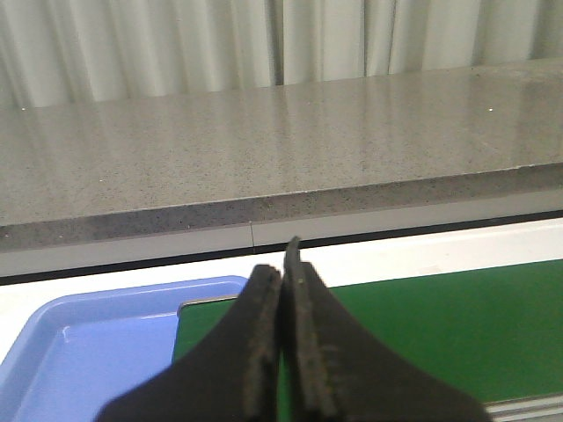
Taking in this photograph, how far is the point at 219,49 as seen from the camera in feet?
3.704

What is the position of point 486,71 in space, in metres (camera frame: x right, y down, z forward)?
(0.529, -0.310, 1.125)

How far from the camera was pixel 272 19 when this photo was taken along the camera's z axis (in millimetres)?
1111

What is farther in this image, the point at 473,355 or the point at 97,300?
the point at 97,300

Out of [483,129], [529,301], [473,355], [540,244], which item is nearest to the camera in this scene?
[473,355]

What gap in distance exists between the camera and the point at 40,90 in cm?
112.3

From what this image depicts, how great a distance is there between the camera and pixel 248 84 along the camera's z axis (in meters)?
1.190

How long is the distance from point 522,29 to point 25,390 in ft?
4.418

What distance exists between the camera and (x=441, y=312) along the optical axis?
40.6cm

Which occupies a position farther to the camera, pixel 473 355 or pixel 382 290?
pixel 382 290

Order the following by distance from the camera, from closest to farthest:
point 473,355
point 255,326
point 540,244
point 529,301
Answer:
point 255,326 → point 473,355 → point 529,301 → point 540,244

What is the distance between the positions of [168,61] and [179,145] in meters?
0.439

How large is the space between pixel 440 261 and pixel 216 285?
301mm

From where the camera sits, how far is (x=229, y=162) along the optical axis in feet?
2.330

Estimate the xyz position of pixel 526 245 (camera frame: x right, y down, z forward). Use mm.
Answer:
(338, 75, 603)

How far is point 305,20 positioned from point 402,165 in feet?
2.127

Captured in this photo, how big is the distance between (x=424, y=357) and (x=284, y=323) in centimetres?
30.1

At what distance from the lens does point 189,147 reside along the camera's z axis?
2.581ft

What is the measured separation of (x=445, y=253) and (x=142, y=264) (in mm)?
432

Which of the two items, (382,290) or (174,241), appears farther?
(174,241)

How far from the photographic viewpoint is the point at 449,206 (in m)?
0.630

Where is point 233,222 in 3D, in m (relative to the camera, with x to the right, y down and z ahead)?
(-0.069, 0.044, 0.607)

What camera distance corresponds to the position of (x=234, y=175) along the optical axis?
0.662m
